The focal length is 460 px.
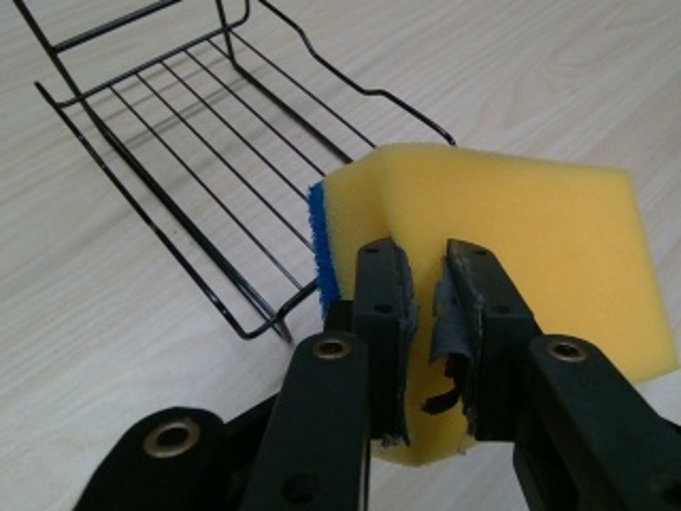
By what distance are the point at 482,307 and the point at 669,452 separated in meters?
0.034

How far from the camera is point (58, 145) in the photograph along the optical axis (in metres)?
0.320

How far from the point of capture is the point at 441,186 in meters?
0.110

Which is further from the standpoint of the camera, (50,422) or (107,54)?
(107,54)

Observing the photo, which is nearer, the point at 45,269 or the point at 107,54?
the point at 45,269

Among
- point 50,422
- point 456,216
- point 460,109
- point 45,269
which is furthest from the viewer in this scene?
point 460,109

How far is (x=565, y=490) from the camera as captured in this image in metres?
0.062

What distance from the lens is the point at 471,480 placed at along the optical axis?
21.3 centimetres

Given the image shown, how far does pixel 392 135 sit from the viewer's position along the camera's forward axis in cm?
31.7

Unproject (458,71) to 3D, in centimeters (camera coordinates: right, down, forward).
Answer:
(9.1, -14.2, 34.8)

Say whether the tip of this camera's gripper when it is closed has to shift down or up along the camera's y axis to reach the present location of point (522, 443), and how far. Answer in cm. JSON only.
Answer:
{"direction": "down", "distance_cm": 2.3}

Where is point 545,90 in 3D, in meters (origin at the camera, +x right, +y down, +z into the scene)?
(0.156, -0.125, 0.336)

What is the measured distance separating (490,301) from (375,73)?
1.004 ft

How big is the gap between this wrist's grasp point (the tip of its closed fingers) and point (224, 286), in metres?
0.176

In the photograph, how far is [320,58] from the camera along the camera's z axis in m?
0.354

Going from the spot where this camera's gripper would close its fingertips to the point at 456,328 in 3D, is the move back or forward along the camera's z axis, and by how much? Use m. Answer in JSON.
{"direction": "back", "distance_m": 0.028}

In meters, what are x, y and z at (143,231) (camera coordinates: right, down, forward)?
(-0.116, -0.015, 0.286)

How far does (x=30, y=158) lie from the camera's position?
12.43 inches

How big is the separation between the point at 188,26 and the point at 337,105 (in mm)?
147

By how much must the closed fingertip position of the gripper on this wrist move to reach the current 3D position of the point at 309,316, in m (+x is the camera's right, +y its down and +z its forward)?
(-0.036, 0.026, 0.143)

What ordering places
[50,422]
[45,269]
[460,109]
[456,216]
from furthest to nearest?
[460,109], [45,269], [50,422], [456,216]

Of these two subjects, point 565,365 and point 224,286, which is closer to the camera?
point 565,365

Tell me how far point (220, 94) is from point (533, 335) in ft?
1.041

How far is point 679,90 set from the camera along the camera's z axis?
1.099 ft

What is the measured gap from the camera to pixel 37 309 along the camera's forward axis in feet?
0.865

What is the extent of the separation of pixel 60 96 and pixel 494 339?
37.0cm

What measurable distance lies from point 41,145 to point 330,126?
0.190 meters
